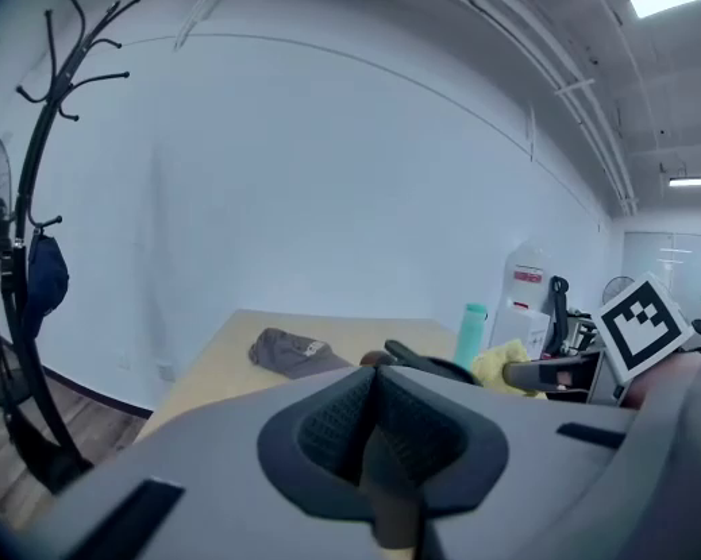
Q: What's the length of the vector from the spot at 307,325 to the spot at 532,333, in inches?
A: Measured in 3D, the distance from the spot at 307,325 to the spot at 532,333 is 54.4in.
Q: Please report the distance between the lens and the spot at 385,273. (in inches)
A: Seen from the camera, the spot at 385,273 lies at a depth of 41.0in.
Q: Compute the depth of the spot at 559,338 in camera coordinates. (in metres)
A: The range from the camera to the spot at 559,338 is 1.345m.
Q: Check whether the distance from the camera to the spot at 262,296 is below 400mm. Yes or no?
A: no
